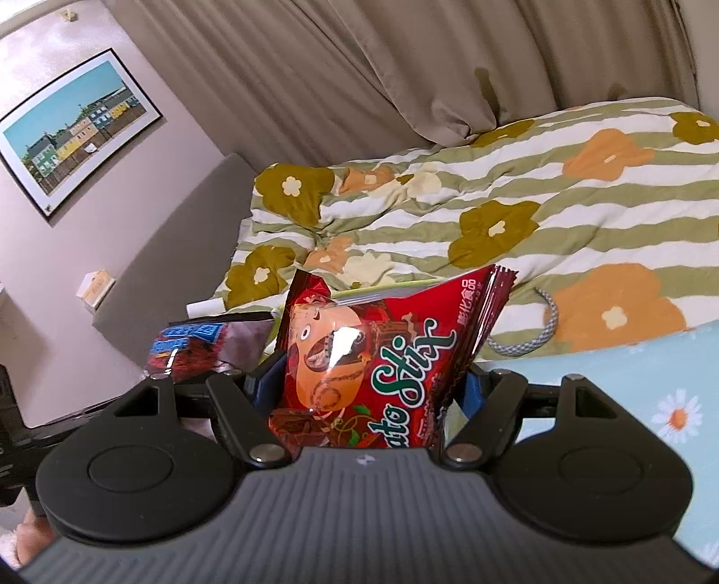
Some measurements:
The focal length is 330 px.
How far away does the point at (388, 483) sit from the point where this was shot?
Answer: Roughly 0.050 meters
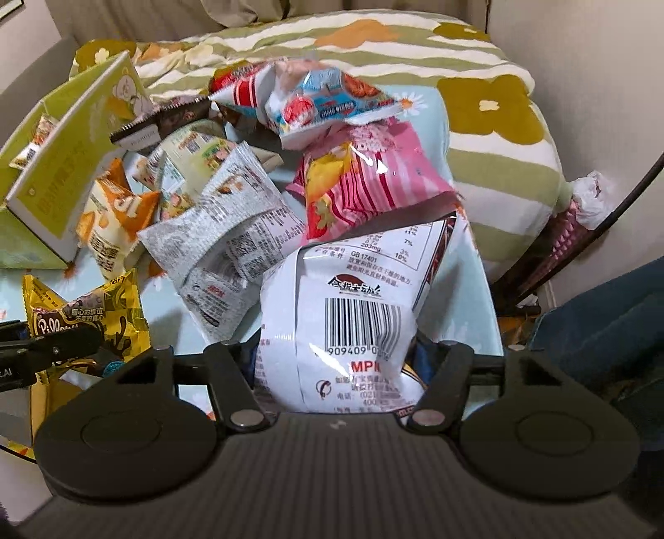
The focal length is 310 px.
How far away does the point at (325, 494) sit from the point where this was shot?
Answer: Roughly 0.038 meters
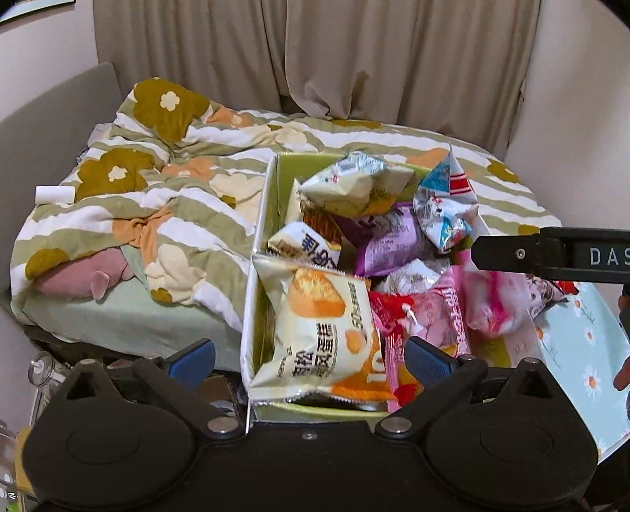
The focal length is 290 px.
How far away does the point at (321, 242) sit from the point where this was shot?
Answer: Roughly 0.308 meters
